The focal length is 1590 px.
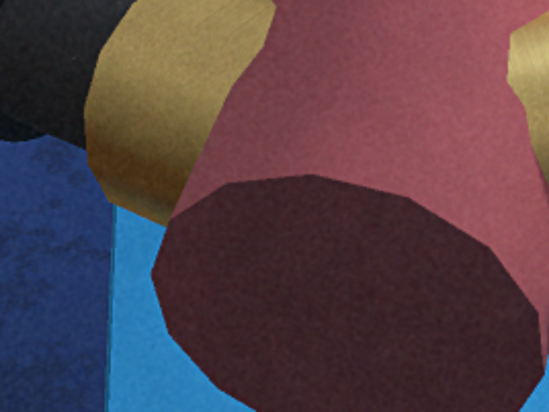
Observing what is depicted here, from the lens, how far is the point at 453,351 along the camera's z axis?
33.6 cm

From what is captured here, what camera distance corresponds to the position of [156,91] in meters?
0.374

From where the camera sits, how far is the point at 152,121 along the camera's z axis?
0.374 meters

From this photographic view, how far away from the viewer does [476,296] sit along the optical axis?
0.322m
